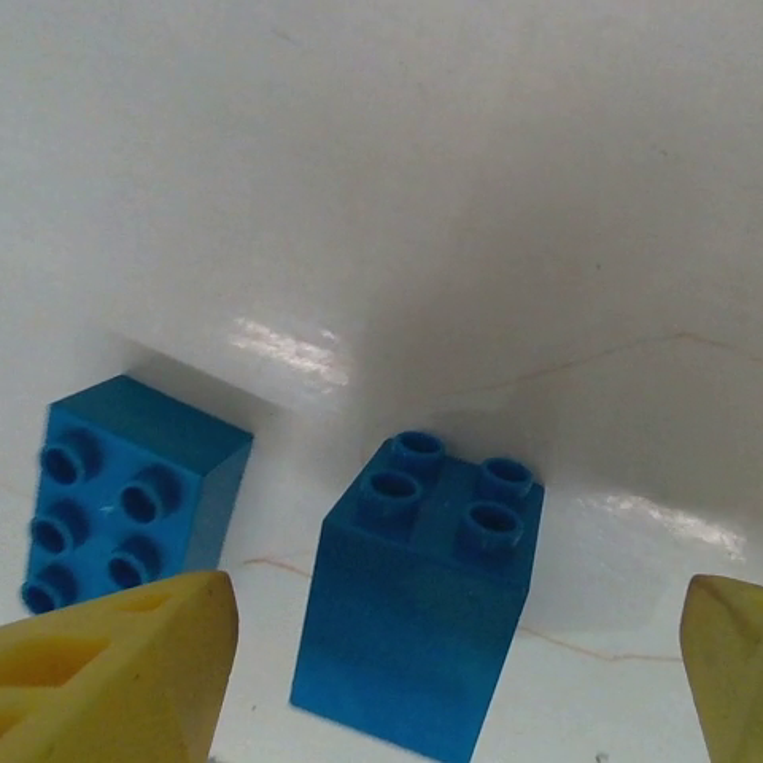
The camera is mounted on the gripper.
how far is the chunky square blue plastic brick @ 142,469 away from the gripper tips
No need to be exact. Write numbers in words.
six centimetres
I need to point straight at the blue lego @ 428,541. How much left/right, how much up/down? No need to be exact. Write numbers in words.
left zero centimetres and up one centimetre
